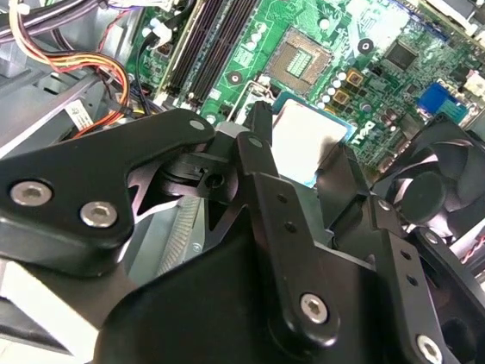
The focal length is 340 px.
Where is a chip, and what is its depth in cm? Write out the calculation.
Pixel: (401, 56)
Edges: (390, 49), (411, 63)
Size in the image = √((411 − 390)² + (63 − 49)²) = 25 px
Physical size ≈ 2.1 cm
Distance = focal length × physical size ÷ size in the image = 340 × 2.1 ÷ 25 = 28.6 cm
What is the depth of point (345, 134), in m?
0.152
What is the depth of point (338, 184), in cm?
14.1
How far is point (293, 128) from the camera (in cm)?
14.9
